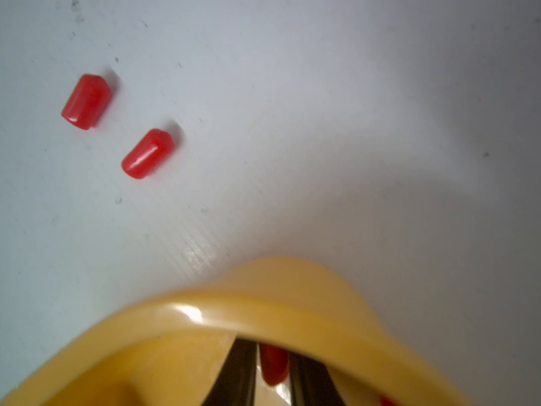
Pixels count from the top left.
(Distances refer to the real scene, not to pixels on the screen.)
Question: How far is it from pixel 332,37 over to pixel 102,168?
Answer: 116 mm

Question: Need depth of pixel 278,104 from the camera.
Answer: 93 mm

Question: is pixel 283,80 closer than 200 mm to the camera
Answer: yes

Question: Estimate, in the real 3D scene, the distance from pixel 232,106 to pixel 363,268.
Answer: 82 mm

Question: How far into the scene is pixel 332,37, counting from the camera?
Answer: 88 mm

